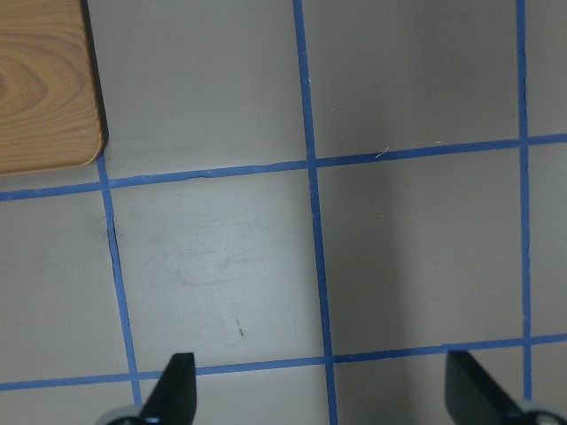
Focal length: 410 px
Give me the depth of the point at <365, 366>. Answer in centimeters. About 50.0 cm
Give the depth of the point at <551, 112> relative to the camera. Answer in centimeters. About 45.8 cm
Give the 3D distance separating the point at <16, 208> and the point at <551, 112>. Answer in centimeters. About 62.4 cm
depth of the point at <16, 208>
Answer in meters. About 0.479 m
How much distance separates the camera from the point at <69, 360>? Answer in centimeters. About 50.3 cm
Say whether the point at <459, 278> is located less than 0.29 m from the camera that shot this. No
